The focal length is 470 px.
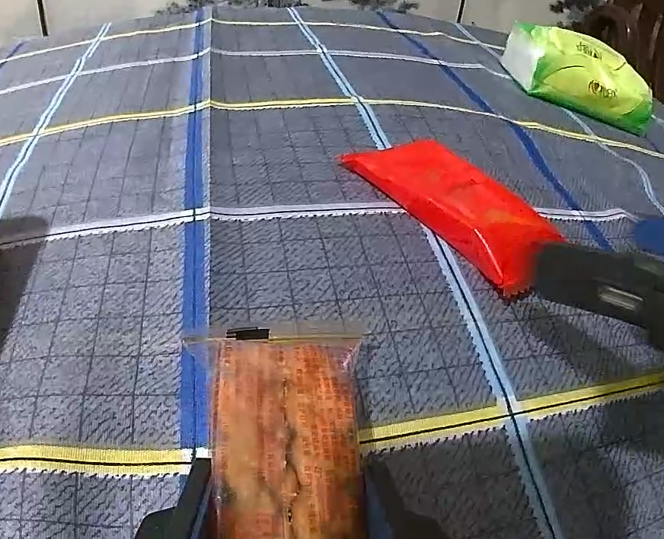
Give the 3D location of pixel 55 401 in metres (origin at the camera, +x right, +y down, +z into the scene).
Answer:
(-0.088, 0.039, 0.126)

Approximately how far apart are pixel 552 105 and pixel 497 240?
264 mm

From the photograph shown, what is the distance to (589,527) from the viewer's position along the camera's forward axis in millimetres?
117

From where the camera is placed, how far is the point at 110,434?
0.401 ft

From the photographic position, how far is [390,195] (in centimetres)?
21.7

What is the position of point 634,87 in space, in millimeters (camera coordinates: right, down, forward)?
(285, -186, 354)

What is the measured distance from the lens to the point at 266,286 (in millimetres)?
171

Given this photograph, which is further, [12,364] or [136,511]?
[12,364]

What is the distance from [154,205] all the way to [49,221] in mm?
51

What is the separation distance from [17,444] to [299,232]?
0.134m

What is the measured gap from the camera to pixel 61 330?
14.7cm

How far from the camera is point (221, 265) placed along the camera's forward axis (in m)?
0.177

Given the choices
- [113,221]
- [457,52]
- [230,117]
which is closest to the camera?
[113,221]

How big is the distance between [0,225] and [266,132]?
0.149m

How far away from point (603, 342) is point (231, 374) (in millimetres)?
155

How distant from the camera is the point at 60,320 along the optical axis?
14.9cm

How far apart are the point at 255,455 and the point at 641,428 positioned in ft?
0.488

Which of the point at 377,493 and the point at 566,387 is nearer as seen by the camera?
the point at 377,493

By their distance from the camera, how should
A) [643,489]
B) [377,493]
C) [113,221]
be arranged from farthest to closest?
[113,221], [643,489], [377,493]

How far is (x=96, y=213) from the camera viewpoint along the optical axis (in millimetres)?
193

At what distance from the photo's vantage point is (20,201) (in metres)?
0.197

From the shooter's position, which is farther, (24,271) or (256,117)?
(256,117)

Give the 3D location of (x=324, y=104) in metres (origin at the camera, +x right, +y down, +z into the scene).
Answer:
(-0.003, -0.106, 0.289)
